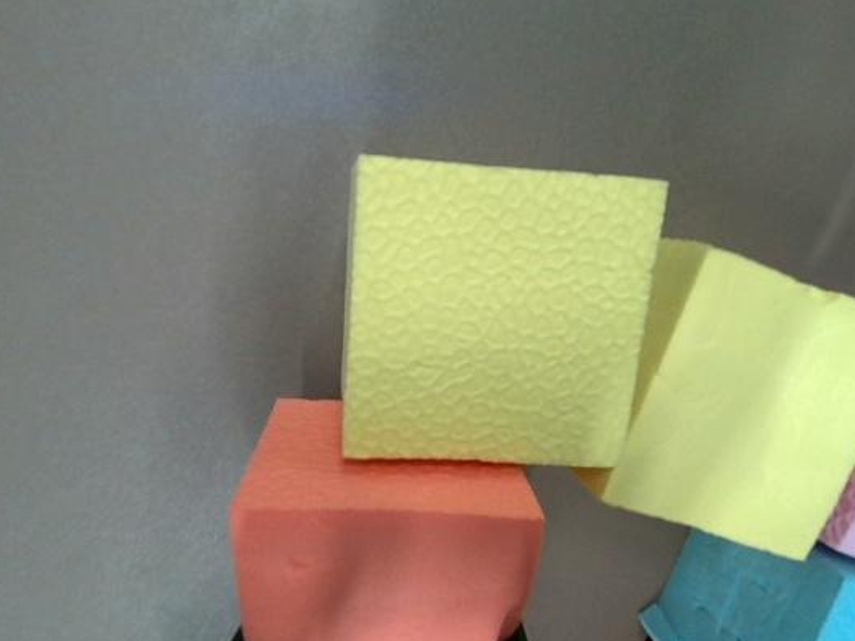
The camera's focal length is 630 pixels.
Question: how far and which way, in camera directions (left/right, up/down, forward/back), is the orange block located at (384, 575) from the yellow block located at (499, 282)? Measure in centimeters.
Answer: Left by 1.9 cm, down by 5.0 cm, forward by 0.3 cm.

Question: width of the yellow block located at (499, 282) more than 3.6 cm?
Answer: Yes.

